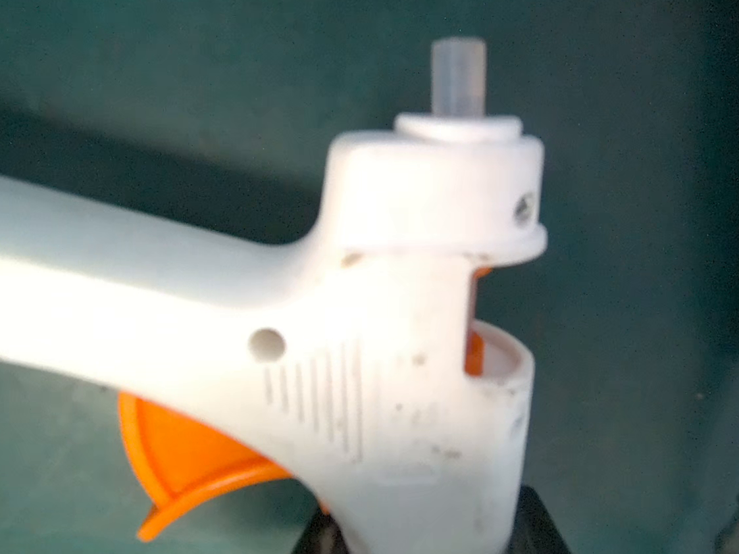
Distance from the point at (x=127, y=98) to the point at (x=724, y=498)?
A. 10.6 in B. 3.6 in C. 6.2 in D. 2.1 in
C. 6.2 in
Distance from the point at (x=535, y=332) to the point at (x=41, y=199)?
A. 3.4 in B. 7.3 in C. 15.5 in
A. 3.4 in
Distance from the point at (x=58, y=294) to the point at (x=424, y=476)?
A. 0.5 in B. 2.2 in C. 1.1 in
B. 2.2 in
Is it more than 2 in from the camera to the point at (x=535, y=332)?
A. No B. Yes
B. Yes
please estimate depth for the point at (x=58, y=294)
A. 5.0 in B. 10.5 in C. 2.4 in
C. 2.4 in
